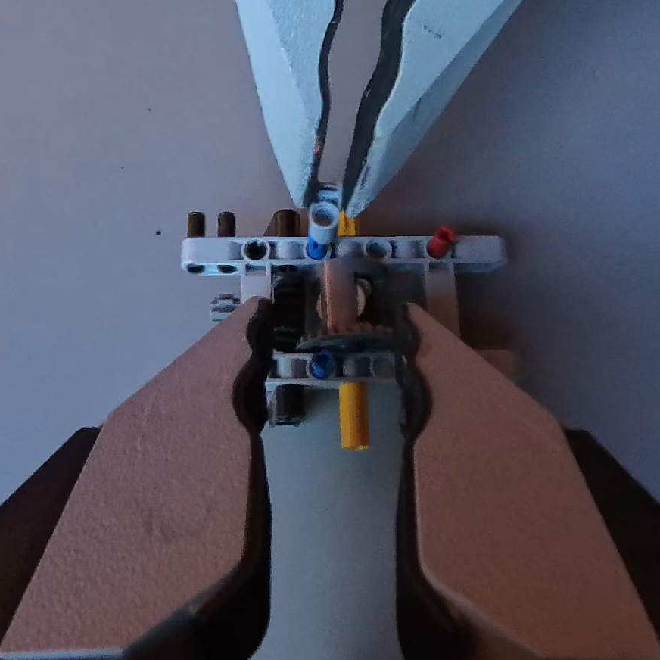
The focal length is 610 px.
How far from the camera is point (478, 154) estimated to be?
18.8 centimetres

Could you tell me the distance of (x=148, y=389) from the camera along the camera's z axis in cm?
10.2

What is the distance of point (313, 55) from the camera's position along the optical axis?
12.3 centimetres

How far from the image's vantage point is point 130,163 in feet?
0.668

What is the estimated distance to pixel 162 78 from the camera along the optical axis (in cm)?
21.2

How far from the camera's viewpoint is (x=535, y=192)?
7.14 inches

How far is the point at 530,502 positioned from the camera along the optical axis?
0.261 ft

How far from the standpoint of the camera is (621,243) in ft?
0.568

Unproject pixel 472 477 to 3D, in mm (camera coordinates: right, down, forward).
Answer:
(20, 21, 84)

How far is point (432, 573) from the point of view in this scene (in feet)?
0.230

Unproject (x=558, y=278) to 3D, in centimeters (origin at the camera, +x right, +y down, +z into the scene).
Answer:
(6.5, -1.4, 17.3)
